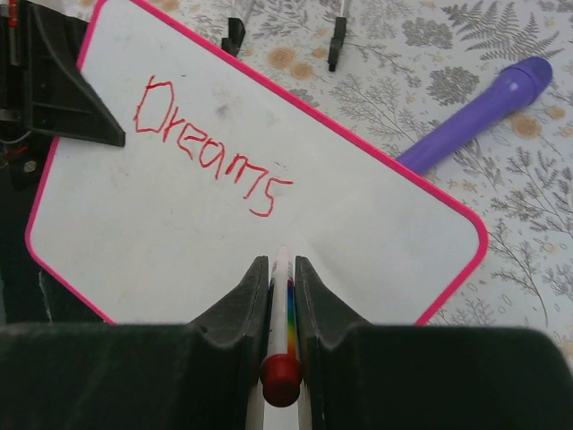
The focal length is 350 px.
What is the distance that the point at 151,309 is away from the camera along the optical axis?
0.31 m

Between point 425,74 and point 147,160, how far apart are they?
0.36 meters

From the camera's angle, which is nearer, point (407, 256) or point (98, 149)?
point (407, 256)

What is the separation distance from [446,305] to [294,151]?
0.726 feet

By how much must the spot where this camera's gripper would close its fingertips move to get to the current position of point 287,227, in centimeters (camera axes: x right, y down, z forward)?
(0.2, -1.3, 11.3)

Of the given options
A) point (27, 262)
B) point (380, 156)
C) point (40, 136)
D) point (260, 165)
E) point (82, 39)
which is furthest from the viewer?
point (40, 136)

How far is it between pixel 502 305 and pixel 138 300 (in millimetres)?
342

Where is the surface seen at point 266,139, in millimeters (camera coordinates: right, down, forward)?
(-15, -58, 256)

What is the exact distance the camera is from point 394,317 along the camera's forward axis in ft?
0.81

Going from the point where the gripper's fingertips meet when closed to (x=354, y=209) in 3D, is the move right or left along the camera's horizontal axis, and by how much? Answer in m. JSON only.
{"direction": "right", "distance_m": 0.049}

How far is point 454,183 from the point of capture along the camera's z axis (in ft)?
1.27

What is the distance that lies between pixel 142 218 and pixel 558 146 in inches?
17.13

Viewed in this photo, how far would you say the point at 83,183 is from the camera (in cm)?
31.6

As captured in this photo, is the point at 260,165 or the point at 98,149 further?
the point at 98,149

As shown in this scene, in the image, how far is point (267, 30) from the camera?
51.8 centimetres

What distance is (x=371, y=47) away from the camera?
1.557ft

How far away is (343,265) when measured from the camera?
0.25m

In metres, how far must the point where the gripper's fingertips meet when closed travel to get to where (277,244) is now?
0.12

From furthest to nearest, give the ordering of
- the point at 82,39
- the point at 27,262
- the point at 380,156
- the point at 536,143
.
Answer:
1. the point at 27,262
2. the point at 536,143
3. the point at 82,39
4. the point at 380,156

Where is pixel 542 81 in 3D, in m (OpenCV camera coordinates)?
(0.270, -0.145, 0.368)

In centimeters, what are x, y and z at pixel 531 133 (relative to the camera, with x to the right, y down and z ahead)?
(27.5, -9.7, 39.1)

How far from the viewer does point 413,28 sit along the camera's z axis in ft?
1.55

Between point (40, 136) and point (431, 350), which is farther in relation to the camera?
point (40, 136)

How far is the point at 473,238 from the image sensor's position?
22.3cm

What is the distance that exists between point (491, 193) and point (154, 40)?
0.36m

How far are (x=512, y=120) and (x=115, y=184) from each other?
1.405 feet

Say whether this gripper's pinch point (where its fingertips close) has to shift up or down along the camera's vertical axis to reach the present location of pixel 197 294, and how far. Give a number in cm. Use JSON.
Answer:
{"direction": "down", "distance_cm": 4.4}
